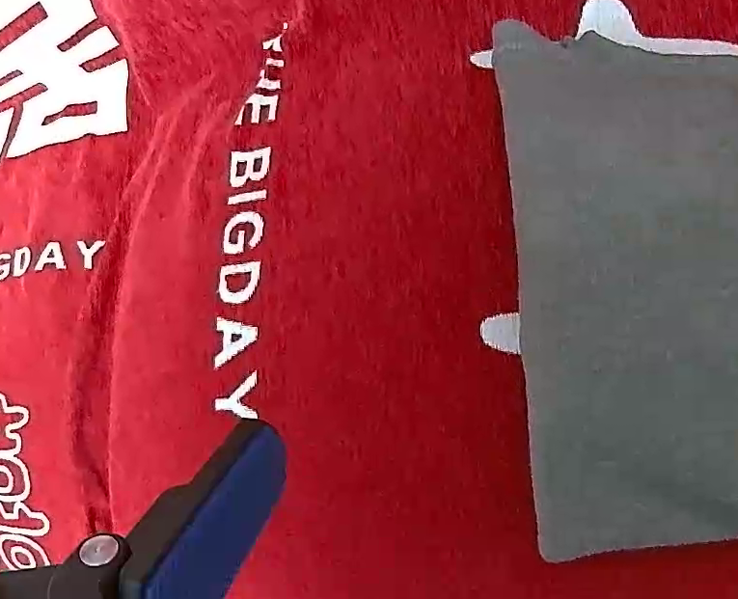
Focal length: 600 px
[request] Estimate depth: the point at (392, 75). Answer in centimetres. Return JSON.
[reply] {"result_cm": 39.3}
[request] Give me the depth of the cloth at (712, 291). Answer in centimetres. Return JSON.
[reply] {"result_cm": 24.7}
